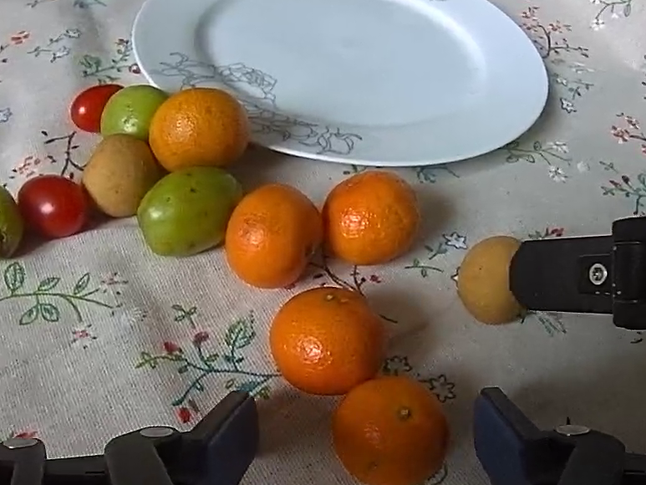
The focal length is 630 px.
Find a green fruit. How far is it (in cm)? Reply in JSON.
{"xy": [185, 209], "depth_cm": 19.2}
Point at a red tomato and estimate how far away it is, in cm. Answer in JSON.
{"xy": [51, 201], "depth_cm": 19.2}
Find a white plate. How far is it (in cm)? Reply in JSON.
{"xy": [348, 58], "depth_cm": 29.8}
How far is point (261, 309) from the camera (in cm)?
19.7
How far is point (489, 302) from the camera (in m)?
0.20
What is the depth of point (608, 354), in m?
0.20
